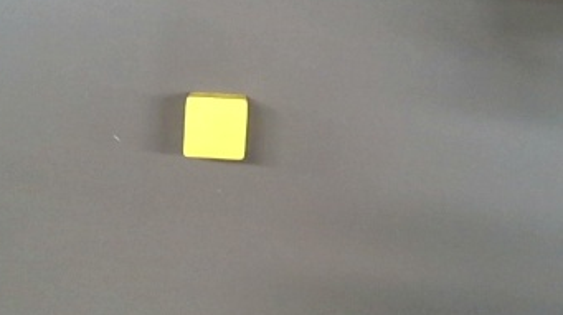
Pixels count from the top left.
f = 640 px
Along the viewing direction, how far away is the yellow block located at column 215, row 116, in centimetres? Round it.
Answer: 51
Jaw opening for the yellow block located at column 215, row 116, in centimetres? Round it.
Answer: 5
